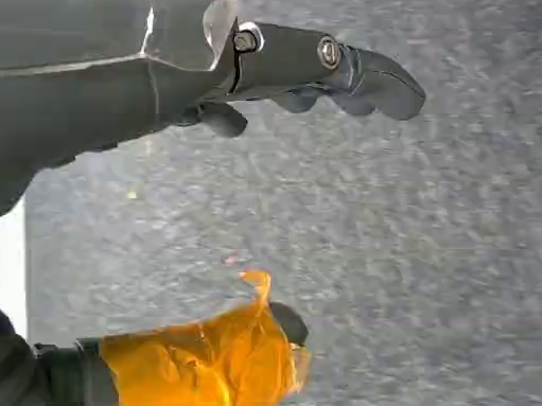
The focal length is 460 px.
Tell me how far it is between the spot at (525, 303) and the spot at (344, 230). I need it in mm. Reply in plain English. About 269 millimeters.
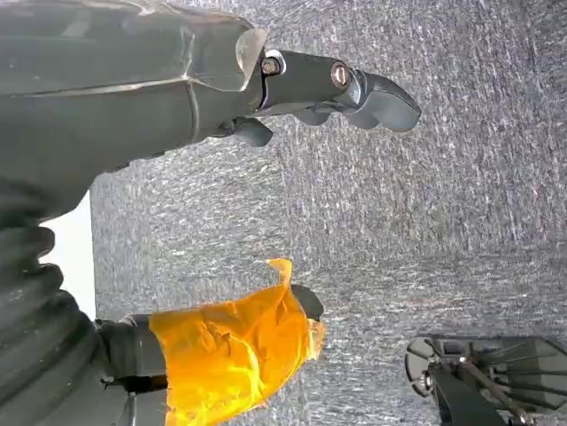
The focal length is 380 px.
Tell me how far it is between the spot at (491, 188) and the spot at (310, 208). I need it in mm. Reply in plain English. About 329 millimeters.
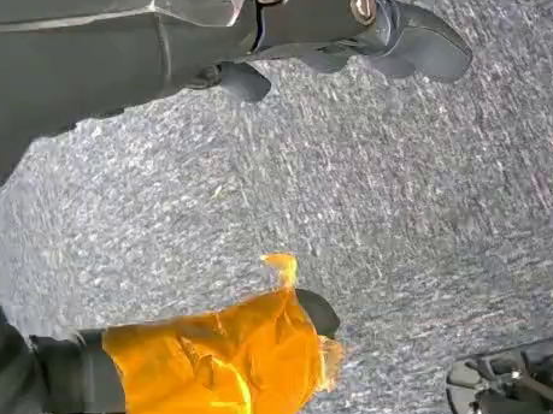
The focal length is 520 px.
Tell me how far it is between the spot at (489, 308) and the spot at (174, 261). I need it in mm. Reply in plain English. About 548 millimeters.
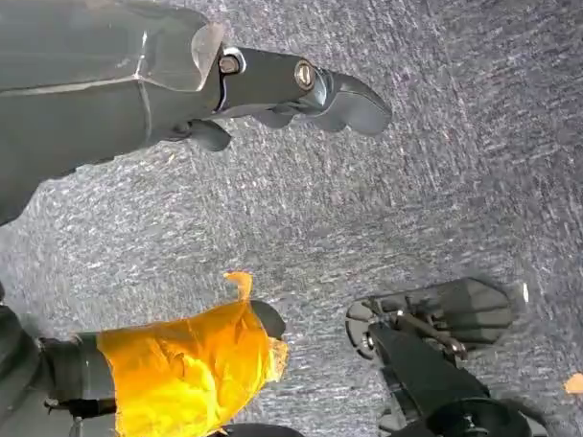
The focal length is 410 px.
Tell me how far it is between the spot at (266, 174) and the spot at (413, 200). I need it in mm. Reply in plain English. About 252 millimeters.
